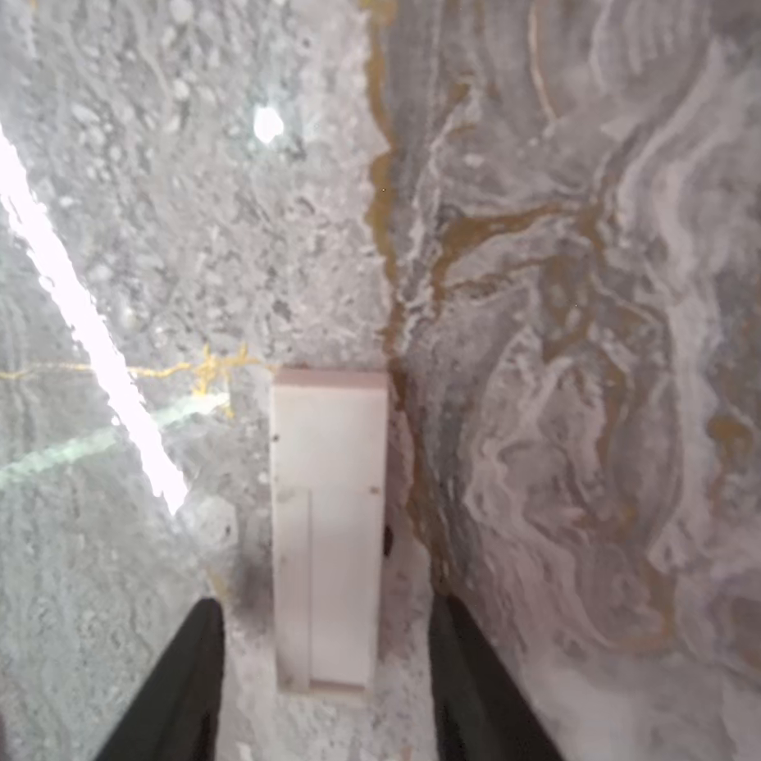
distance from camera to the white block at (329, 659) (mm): 97
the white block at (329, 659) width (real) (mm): 18
